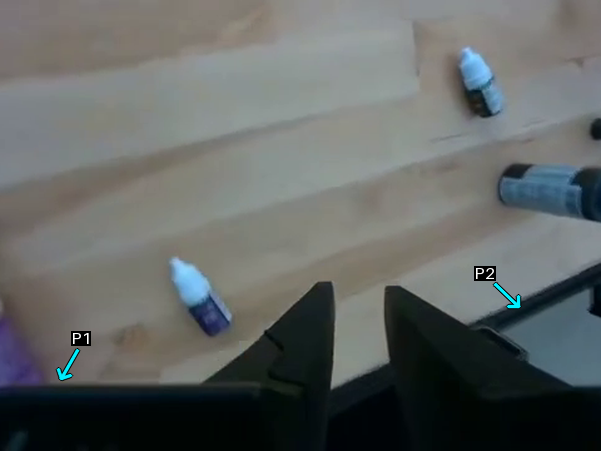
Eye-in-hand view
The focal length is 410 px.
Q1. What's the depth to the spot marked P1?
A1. 8.9 inches

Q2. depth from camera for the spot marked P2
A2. 13.2 inches

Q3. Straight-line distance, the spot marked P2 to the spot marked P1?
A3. 13.2 inches

